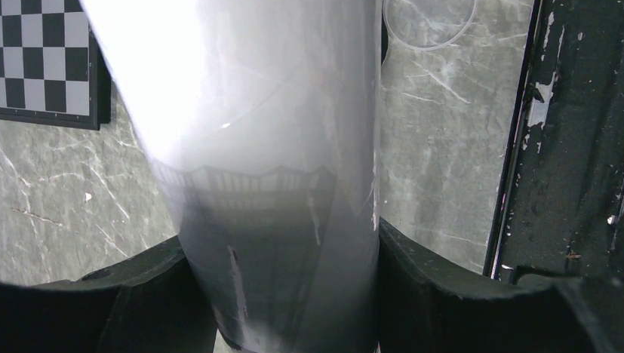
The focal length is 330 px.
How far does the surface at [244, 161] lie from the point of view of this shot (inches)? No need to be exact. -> 3
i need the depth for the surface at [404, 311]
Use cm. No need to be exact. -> 9
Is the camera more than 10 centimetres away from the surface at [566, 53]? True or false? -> True.
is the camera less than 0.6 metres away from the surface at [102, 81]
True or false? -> True.
